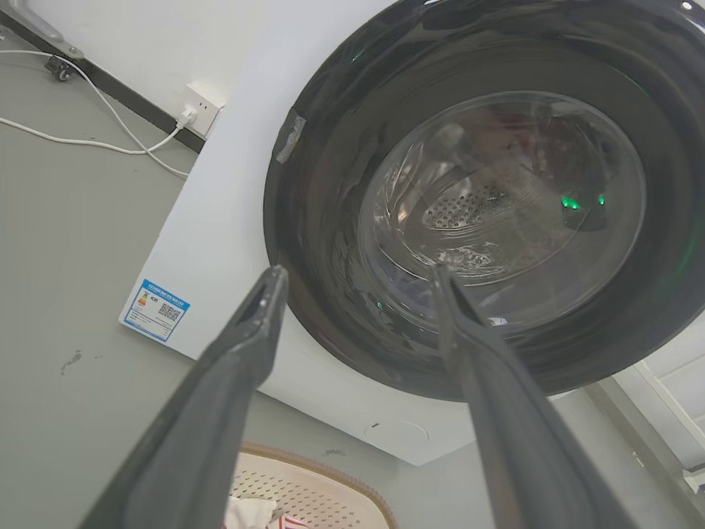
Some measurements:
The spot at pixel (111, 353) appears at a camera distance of 55.2 cm.
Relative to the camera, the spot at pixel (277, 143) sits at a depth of 33.2 cm.
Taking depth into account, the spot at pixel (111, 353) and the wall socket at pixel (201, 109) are 67.1 cm apart.
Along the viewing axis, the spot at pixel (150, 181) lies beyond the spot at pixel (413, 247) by 37.9 cm.
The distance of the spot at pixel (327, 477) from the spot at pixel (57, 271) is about 52.7 cm.
